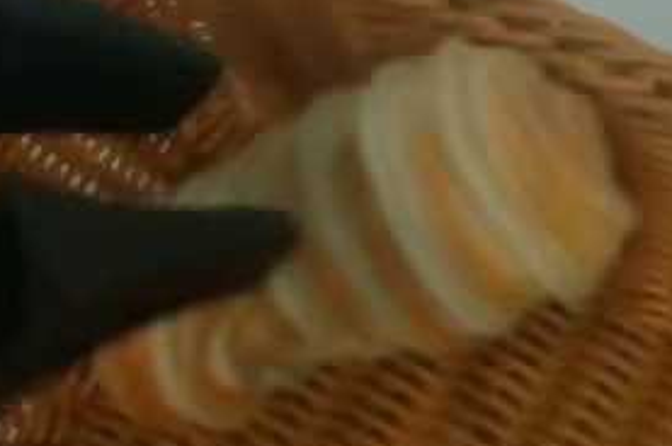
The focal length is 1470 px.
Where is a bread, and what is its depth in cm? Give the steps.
Pixel: (437, 212)
Endpoints: (298, 115), (390, 355)
Apparent size = sqrt((390 - 298)**2 + (355 - 115)**2) = 257 px
True size ~ 5.9 cm
Distance = focal length * true size / apparent size = 1470 * 5.9 / 257 = 33.7 cm
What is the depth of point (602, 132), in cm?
31.4
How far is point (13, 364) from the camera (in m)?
0.24
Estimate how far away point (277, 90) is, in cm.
38.5
